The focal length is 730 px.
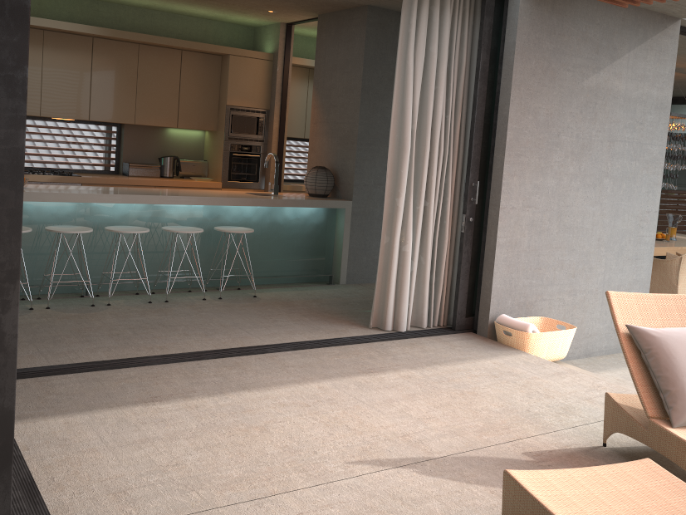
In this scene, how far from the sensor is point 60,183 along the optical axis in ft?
26.6

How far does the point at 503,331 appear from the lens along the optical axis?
604 cm

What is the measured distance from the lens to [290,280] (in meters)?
7.73

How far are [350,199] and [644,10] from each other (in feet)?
11.1

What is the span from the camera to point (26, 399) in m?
4.05

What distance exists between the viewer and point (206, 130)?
375 inches

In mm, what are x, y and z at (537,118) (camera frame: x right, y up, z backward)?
(1630, 1164, -6056)

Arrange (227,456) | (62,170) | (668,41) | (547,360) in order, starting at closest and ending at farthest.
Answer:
(227,456)
(547,360)
(668,41)
(62,170)

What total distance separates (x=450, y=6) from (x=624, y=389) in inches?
127

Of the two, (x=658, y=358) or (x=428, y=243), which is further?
(x=428, y=243)

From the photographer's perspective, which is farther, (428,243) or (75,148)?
(75,148)

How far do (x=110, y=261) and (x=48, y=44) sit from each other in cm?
312

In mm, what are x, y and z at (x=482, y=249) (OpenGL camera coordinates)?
(1177, 69, -6194)

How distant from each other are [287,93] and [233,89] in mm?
703

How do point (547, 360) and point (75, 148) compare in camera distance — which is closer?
point (547, 360)

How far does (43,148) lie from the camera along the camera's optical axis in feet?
28.4

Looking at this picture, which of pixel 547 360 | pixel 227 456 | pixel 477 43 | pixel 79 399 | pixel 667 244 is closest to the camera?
pixel 227 456

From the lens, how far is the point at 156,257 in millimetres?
6893

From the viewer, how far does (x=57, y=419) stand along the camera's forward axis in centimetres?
383

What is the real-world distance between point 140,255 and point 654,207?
16.3 ft

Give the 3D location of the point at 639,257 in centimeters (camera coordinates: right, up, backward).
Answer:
(290, 0, -714)

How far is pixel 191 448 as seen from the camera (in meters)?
3.59

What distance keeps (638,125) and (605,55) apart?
2.71 feet
